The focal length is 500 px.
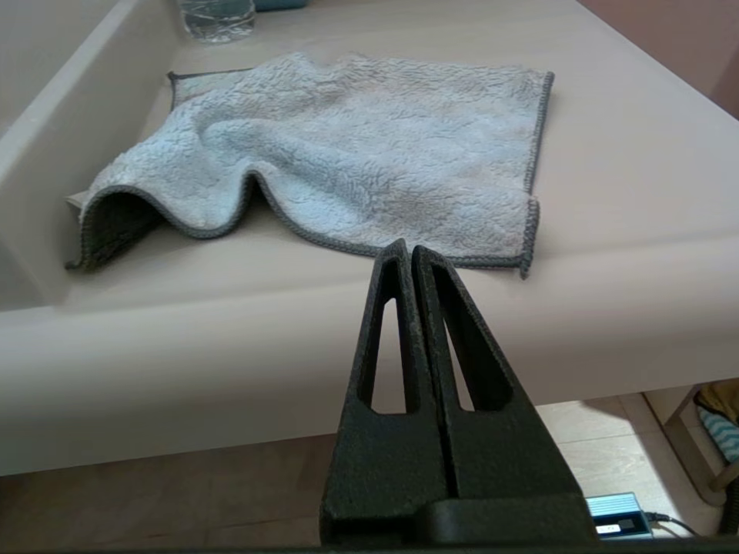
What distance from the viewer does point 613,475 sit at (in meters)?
0.896

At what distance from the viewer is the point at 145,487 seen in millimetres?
951

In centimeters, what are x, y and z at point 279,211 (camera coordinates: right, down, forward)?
(-4.4, -3.2, 24.3)

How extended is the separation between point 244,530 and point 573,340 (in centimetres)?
85.2

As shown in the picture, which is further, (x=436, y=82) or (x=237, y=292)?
(x=436, y=82)

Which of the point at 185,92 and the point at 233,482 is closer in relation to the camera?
the point at 185,92

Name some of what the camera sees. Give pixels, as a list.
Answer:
- towel (361, 146)

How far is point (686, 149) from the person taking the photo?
27.5 centimetres

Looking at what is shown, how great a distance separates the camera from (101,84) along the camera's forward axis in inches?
11.30

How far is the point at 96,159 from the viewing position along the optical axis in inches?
10.68

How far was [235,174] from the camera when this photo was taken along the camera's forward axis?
0.262 metres

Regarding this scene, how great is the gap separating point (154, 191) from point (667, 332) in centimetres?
23.7

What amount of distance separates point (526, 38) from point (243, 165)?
0.905 ft

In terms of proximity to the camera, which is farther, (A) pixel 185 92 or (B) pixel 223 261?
(A) pixel 185 92

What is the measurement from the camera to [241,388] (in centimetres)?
20.8

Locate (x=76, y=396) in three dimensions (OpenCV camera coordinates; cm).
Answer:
(-11.9, 4.9, 20.4)

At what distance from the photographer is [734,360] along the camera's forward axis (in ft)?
0.757

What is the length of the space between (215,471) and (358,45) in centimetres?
83.6
